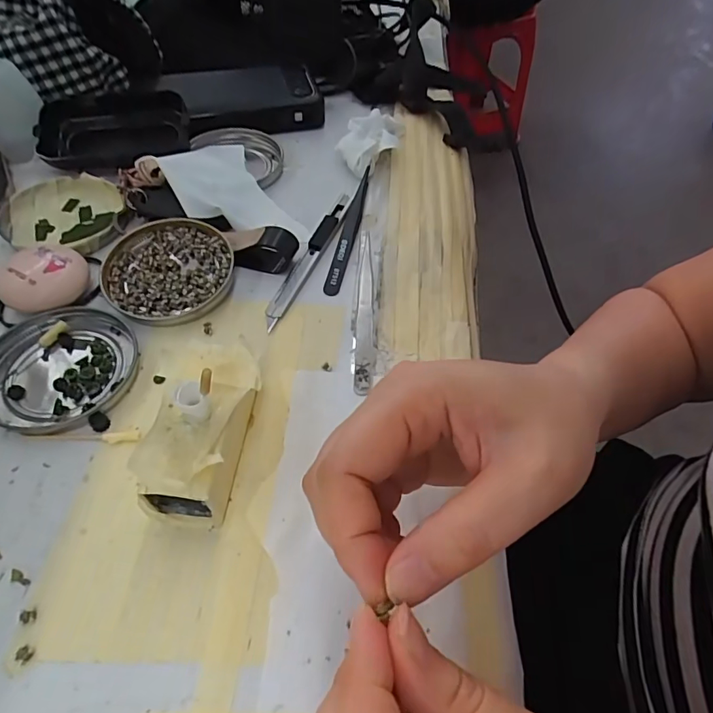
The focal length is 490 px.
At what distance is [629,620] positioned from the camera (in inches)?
11.00

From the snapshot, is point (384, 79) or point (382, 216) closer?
point (382, 216)

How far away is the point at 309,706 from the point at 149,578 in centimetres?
8.5

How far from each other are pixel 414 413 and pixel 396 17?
0.518 metres

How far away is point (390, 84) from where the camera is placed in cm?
45.2

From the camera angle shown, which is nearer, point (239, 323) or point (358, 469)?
point (358, 469)

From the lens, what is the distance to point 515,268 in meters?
1.351

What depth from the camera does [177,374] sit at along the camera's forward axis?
0.235m

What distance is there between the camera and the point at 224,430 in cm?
21.6

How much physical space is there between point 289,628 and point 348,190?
29.7cm

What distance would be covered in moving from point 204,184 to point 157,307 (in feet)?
0.350

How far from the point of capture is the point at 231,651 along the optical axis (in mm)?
194

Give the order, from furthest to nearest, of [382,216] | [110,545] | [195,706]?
[382,216] > [110,545] > [195,706]

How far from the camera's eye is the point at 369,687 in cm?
11.6

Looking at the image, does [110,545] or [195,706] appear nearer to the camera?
[195,706]

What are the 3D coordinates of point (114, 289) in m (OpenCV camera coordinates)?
(-0.149, -0.041, 0.302)

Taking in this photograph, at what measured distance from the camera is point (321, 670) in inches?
7.50

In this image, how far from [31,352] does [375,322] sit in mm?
197

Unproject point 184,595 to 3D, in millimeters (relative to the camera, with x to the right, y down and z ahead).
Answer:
(-73, 102, 206)

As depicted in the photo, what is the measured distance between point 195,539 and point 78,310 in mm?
157

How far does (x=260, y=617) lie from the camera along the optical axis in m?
0.202

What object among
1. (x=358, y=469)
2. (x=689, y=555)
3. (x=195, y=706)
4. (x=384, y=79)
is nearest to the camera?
(x=358, y=469)

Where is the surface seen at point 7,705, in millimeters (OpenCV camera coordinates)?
(-130, 130, 181)
